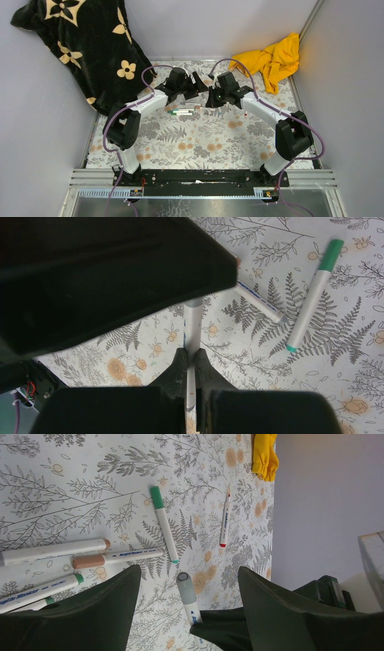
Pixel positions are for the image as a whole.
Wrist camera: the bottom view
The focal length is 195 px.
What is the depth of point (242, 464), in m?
0.440
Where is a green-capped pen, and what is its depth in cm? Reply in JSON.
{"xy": [163, 524], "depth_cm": 28.8}
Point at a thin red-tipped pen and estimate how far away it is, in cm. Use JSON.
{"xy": [225, 520], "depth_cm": 41.0}
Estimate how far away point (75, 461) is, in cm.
20.0
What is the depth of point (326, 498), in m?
0.558
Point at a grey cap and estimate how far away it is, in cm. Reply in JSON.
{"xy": [185, 590], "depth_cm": 16.2}
